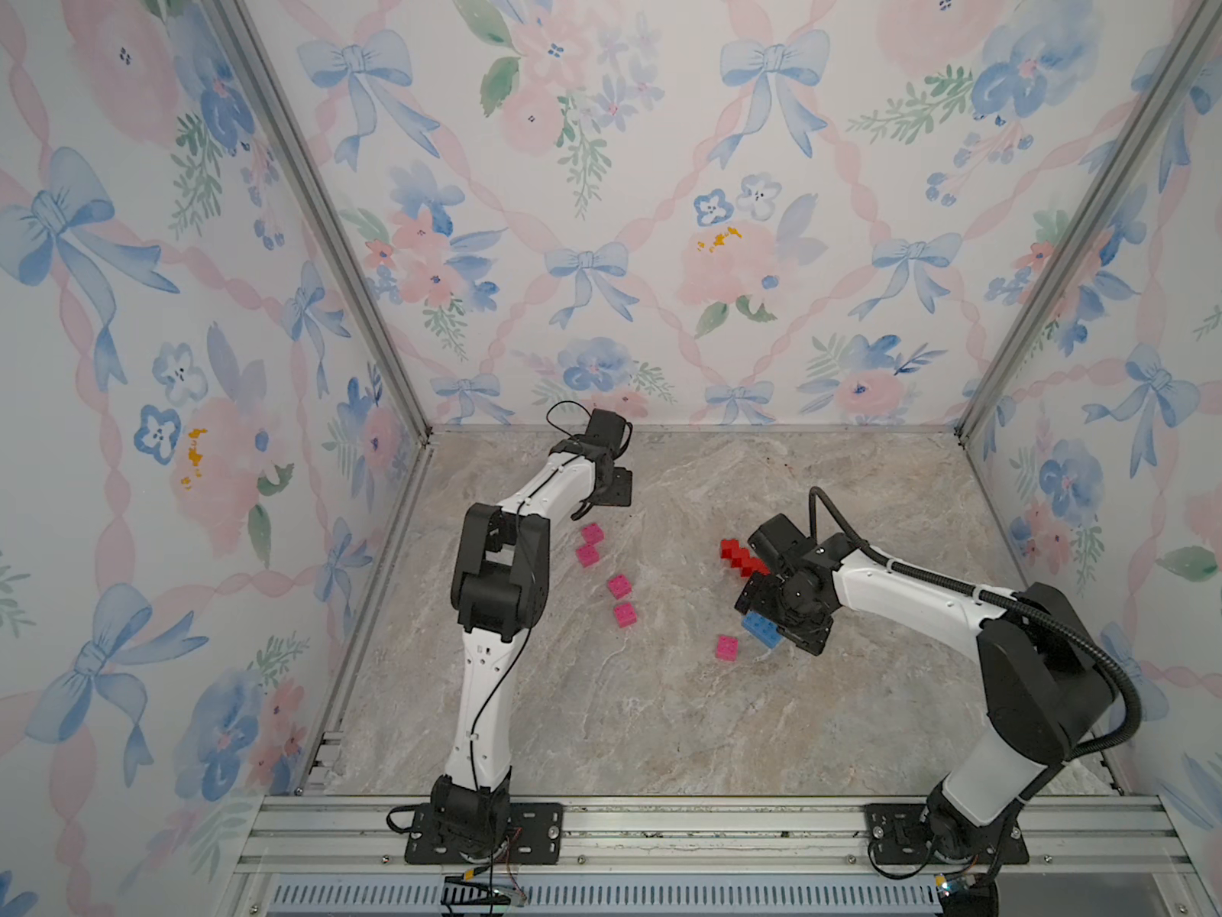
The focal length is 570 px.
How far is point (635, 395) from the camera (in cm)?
119.9
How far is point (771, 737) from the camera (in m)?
0.841
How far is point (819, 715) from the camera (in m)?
0.860
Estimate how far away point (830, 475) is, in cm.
115.9
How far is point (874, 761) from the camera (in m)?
0.822
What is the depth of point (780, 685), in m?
0.889
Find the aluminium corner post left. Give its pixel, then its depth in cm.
(411, 402), 118.3 cm
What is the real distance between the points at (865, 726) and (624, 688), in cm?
36.7
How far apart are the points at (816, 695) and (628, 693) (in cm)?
29.1
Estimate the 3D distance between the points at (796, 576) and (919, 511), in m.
0.543
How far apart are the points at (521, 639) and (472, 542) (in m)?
0.118
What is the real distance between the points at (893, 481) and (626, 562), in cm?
56.3
